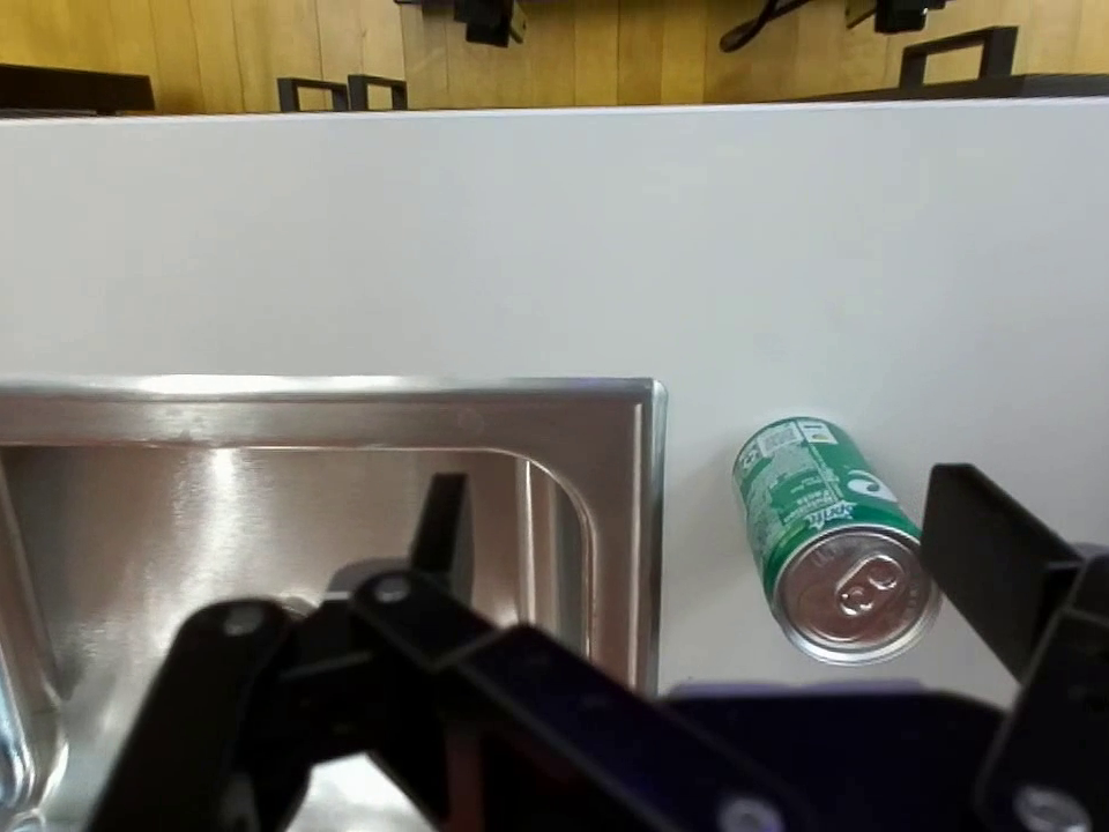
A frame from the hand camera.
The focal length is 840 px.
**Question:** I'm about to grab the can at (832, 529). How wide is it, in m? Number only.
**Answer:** 0.052

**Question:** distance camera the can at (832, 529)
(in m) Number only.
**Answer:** 0.276

